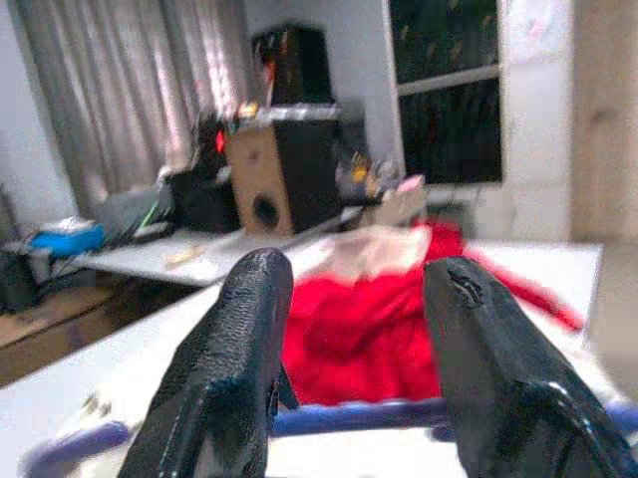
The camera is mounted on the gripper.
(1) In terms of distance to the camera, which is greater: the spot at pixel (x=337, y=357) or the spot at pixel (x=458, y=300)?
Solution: The spot at pixel (x=337, y=357), it's more distant.
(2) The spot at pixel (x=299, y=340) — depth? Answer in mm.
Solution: 366 mm or so.
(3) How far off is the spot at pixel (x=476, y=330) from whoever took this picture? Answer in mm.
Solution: Close to 69 mm.
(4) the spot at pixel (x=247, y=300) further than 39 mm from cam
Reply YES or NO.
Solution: YES
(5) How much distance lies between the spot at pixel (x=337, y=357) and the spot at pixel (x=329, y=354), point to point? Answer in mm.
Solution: ~8 mm
